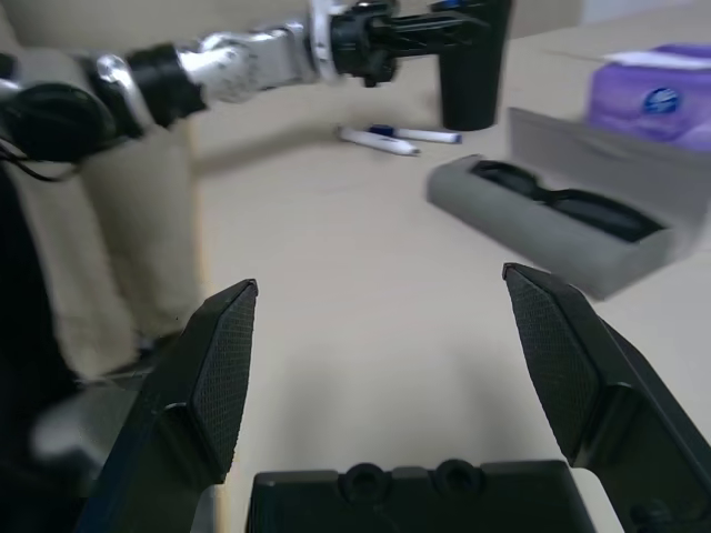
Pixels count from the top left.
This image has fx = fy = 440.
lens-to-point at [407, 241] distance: 12.0 in
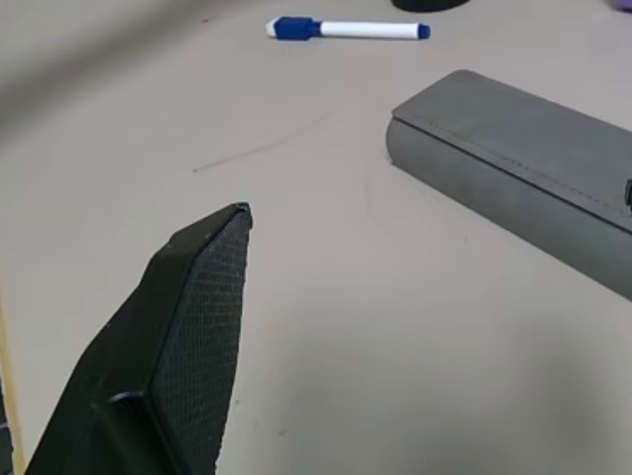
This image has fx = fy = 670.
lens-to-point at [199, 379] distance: 4.0 in
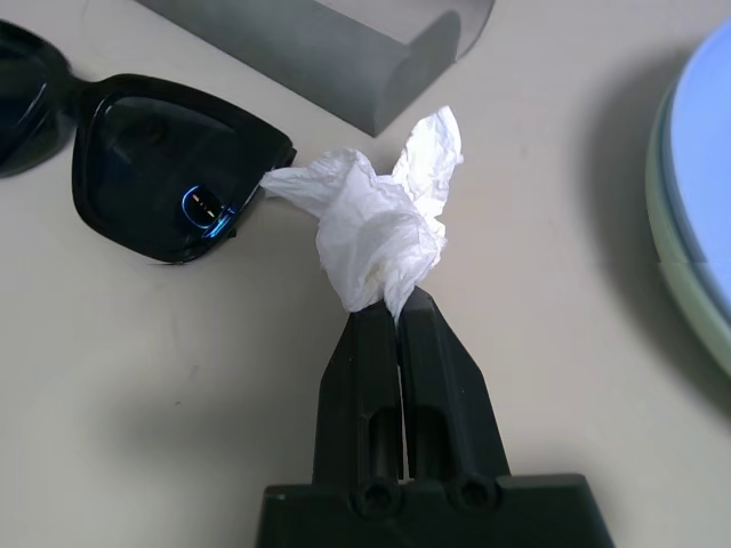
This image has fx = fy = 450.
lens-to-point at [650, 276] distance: 5.8 in
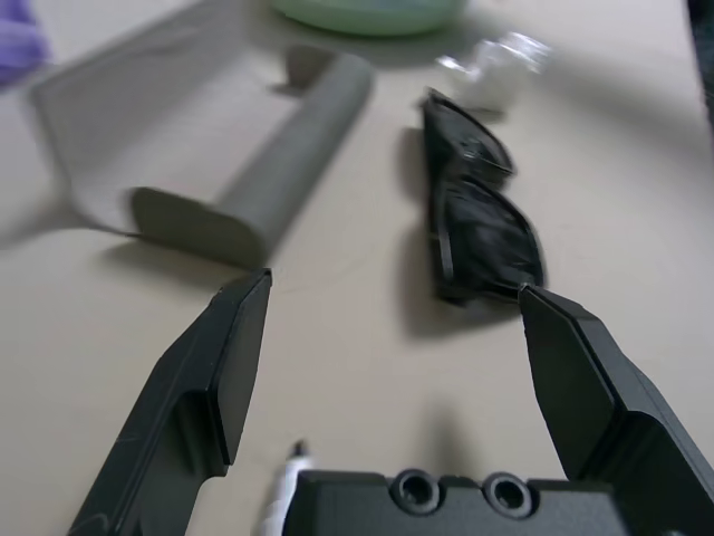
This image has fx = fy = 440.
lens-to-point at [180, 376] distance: 3.1 in
